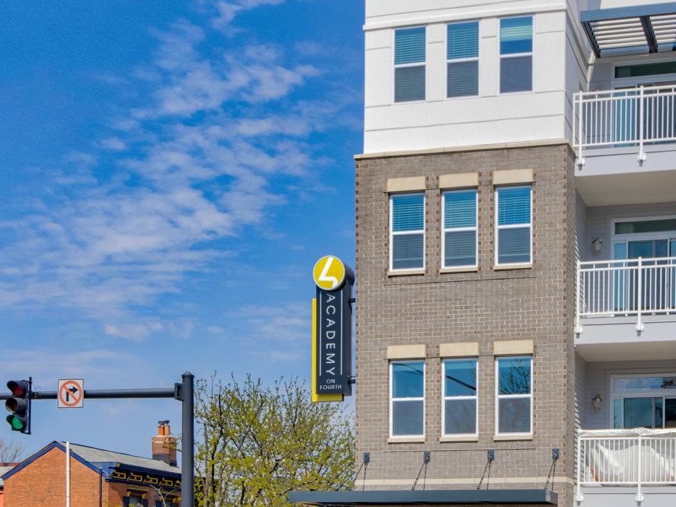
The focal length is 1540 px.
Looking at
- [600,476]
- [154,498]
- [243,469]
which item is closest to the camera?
[600,476]

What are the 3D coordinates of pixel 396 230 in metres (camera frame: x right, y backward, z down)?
(1.19, -31.32, -0.47)

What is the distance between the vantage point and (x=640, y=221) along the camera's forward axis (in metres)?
32.6

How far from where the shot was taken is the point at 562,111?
3058cm

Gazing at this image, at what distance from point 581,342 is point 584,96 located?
5.18 metres

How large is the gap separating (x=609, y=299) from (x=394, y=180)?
492cm

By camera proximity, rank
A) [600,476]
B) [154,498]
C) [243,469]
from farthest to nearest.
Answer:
1. [154,498]
2. [243,469]
3. [600,476]

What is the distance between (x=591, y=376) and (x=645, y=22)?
24.4 feet

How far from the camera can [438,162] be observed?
31.1 m

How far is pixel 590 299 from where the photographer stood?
3108cm

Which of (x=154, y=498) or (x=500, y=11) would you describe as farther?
(x=154, y=498)

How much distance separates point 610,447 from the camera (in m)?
30.4

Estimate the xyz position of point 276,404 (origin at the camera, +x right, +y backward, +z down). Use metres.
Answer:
(-2.16, -54.00, 5.31)

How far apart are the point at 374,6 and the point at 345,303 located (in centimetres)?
624

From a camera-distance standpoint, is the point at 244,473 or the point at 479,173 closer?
the point at 479,173

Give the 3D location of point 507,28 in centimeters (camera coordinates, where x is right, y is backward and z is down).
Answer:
(343, -3123, -457)

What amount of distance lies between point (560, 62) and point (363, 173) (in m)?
4.52

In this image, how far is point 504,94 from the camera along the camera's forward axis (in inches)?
1222

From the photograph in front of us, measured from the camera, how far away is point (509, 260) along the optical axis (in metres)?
30.5

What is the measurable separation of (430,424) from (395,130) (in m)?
6.06

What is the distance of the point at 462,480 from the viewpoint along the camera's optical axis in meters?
29.9

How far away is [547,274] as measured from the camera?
30166mm

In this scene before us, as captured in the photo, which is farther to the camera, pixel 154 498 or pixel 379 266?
pixel 154 498
